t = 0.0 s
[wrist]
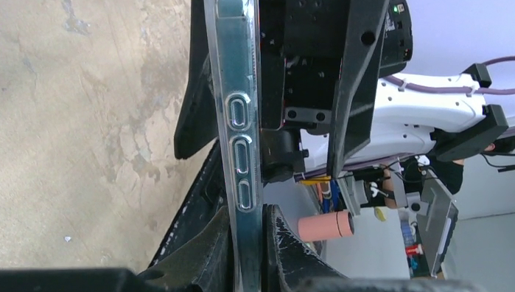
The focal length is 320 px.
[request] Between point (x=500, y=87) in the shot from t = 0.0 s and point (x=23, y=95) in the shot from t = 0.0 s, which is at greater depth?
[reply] point (x=500, y=87) in the shot from t = 0.0 s
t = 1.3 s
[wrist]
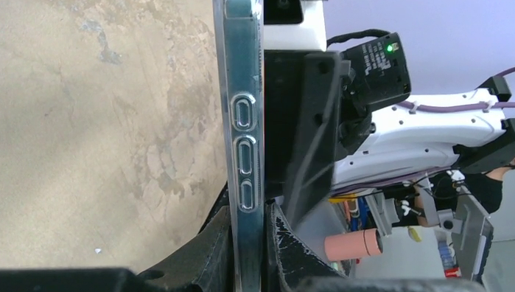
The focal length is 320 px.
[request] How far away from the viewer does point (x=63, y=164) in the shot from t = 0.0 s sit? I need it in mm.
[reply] 304
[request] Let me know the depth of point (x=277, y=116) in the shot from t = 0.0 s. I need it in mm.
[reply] 218
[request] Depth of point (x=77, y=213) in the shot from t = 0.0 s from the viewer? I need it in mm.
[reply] 304
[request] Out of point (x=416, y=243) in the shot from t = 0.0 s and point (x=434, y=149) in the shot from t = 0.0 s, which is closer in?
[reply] point (x=434, y=149) in the shot from t = 0.0 s
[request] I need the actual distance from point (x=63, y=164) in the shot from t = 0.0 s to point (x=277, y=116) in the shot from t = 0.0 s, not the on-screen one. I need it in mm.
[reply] 219
